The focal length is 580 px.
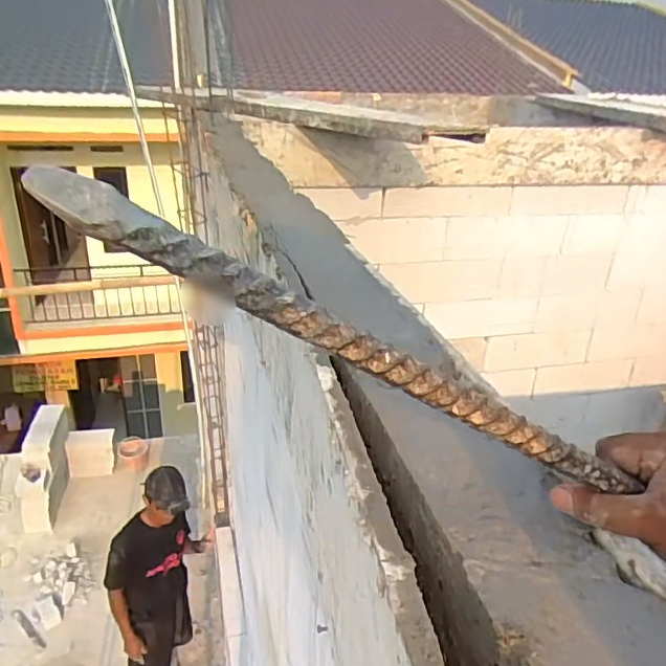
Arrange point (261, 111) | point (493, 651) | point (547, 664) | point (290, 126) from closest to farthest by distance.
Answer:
point (547, 664) → point (493, 651) → point (290, 126) → point (261, 111)

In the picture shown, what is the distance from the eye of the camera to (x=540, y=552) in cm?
32.1

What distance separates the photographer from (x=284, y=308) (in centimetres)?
25.2

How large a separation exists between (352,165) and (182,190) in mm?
757

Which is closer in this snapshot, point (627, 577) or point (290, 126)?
point (627, 577)

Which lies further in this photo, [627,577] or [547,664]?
[627,577]

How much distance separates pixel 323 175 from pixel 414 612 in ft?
7.905

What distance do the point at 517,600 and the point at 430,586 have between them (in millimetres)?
73

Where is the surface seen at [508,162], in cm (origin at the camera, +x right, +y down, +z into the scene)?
(82.8, -80.3, 275.5)

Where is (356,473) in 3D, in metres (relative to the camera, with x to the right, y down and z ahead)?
(0.015, 0.090, 0.374)

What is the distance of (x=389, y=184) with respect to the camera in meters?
2.698

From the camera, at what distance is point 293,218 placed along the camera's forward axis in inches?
40.54

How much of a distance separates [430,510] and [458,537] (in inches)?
0.99

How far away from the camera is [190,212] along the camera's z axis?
266.6 cm

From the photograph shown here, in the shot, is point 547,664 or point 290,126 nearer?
point 547,664

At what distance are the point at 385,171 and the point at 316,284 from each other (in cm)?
209.0

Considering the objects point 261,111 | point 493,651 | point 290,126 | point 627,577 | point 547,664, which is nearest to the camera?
point 547,664

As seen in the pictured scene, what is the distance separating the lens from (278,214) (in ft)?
3.417

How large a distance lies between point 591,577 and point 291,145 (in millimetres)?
2372

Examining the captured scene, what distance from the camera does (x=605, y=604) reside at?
29.2cm

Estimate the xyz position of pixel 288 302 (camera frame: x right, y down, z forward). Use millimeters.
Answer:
(-19, -13, 253)

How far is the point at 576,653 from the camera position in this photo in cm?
26.5

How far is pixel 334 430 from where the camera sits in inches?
16.68
